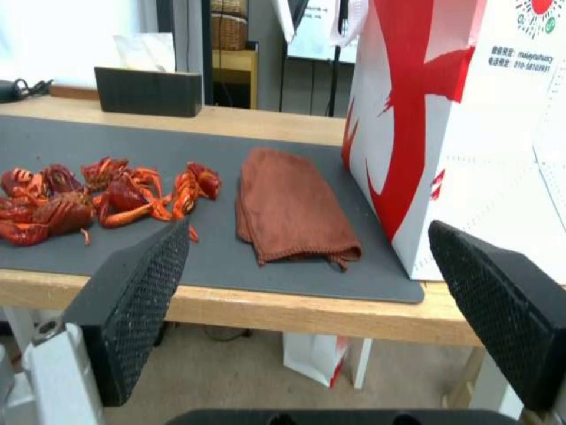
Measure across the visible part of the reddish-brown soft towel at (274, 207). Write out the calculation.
True size ≈ 13.2 cm
Opposite edges: (235, 205), (341, 211)
Apparent size = sqrt((341 - 235)^2 + (211 - 205)^2) = 106 px
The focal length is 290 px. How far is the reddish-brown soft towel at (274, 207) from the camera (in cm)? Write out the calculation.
Depth = focal length * true size / apparent size = 290 * 13.2 / 106 = 36.1 cm
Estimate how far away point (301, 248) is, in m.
0.286
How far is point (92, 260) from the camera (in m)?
0.272
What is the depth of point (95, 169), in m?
0.370
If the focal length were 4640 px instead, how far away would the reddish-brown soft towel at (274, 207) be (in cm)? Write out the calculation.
Depth = focal length * true size / apparent size = 4640 * 13.2 / 106 = 577.8 cm
